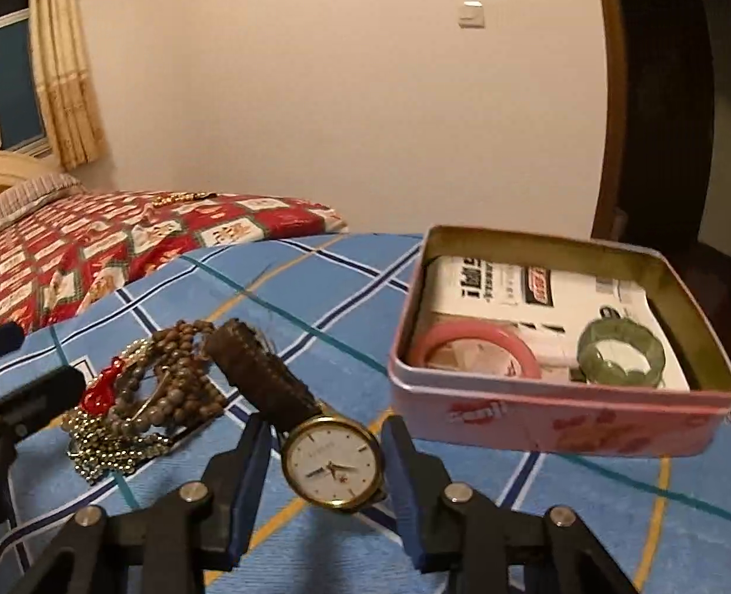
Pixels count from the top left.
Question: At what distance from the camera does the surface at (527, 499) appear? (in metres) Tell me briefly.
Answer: The distance from the camera to the surface at (527, 499) is 0.133 m.

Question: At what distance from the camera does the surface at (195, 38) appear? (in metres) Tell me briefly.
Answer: The distance from the camera to the surface at (195, 38) is 1.386 m.

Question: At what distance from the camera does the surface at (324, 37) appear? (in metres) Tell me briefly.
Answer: The distance from the camera to the surface at (324, 37) is 1.149 m.

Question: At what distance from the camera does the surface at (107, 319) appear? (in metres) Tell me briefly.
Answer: The distance from the camera to the surface at (107, 319) is 0.254 m.

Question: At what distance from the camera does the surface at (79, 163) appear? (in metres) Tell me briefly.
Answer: The distance from the camera to the surface at (79, 163) is 1.473 m.

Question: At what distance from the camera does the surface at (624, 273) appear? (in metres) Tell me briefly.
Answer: The distance from the camera to the surface at (624, 273) is 0.243 m.

